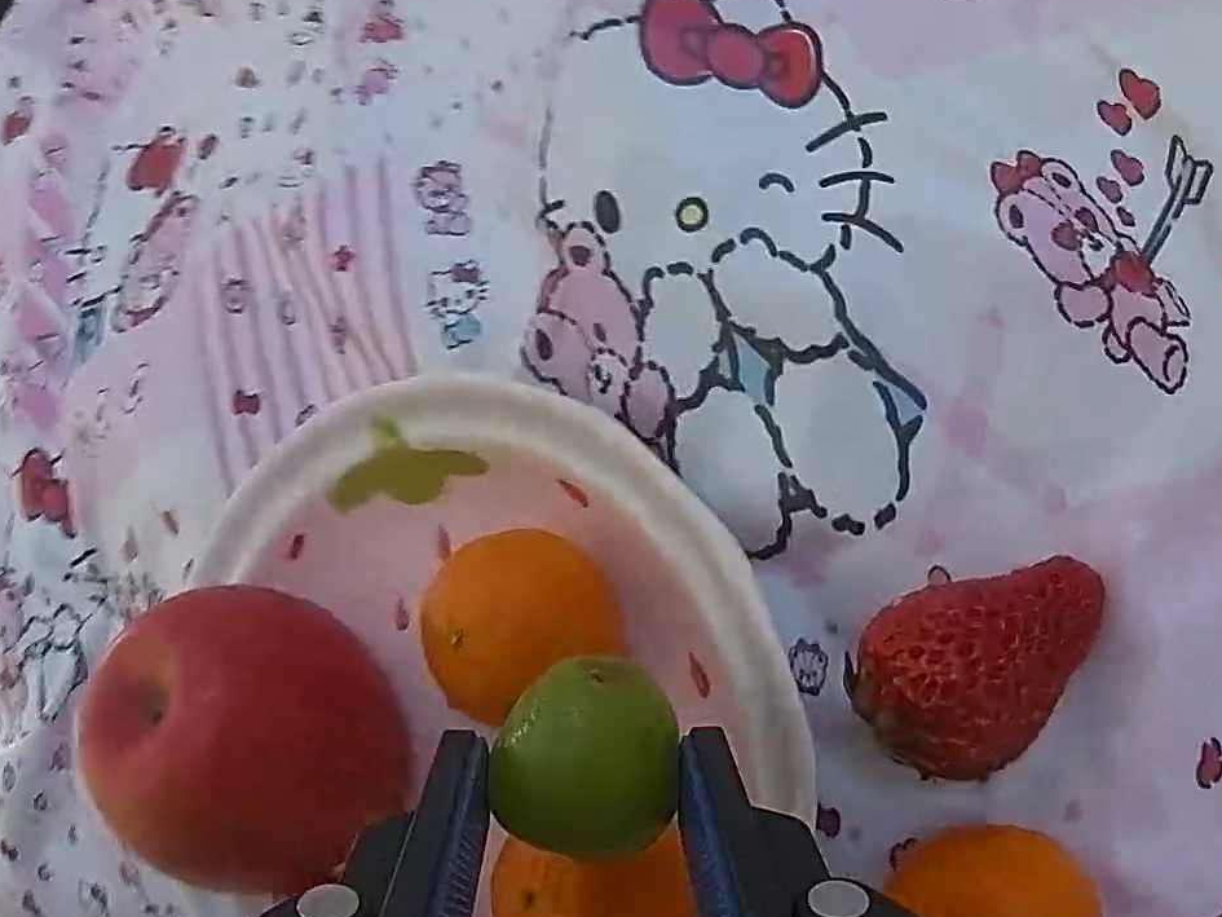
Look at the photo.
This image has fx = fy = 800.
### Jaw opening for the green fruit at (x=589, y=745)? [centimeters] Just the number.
2.7

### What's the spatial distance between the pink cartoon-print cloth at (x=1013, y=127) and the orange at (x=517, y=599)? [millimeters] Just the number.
138

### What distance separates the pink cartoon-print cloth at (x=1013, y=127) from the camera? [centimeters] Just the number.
12.3

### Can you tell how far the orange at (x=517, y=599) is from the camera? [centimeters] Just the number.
15.8

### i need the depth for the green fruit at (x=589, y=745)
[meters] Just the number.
0.108

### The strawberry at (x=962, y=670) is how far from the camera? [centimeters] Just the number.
11.2

